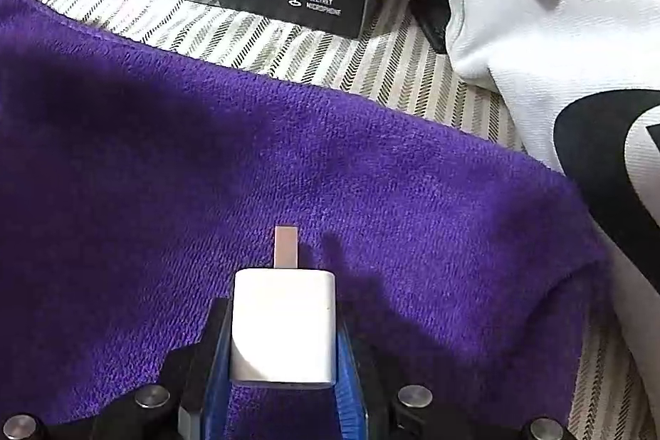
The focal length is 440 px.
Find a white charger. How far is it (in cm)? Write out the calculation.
Pixel: (283, 336)
Endpoints: (233, 307), (335, 307)
Span in the image = 335 - 233 = 102 px
Real span ~ 2.5 cm
Distance = focal length * real span / span in the image = 440 * 2.5 / 102 = 10.8 cm
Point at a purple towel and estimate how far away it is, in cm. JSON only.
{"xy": [132, 172], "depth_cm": 14.6}
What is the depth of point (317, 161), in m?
0.129
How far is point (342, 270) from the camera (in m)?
0.130
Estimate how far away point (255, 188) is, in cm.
13.8
